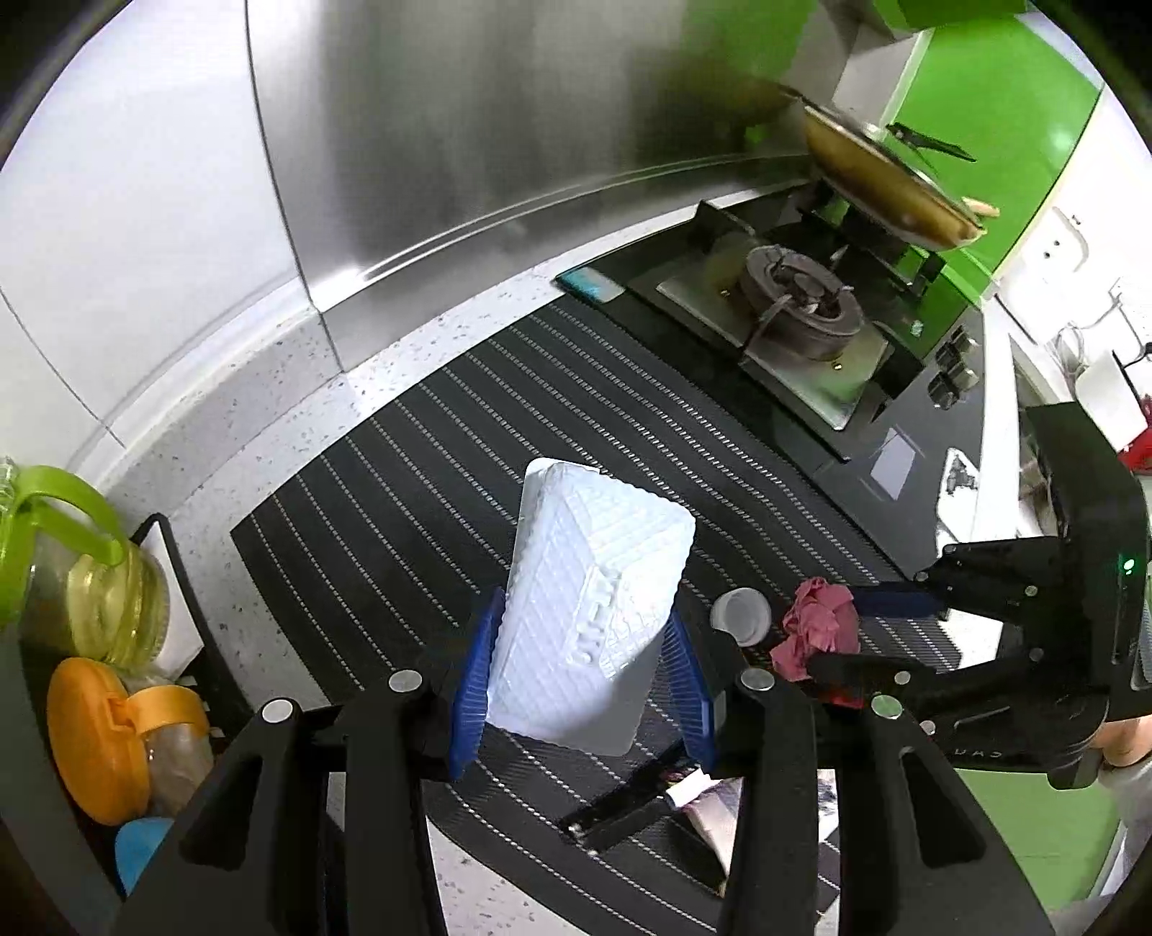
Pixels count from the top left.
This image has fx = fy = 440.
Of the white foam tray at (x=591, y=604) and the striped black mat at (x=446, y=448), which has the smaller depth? The white foam tray.
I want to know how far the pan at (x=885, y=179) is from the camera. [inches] 13 inches.
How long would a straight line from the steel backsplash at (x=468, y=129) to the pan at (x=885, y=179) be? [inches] 19 inches.
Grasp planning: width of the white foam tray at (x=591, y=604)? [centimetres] 4 centimetres.
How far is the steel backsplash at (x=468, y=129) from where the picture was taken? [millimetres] 205 millimetres.
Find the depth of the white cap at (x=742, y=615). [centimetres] 22 centimetres.
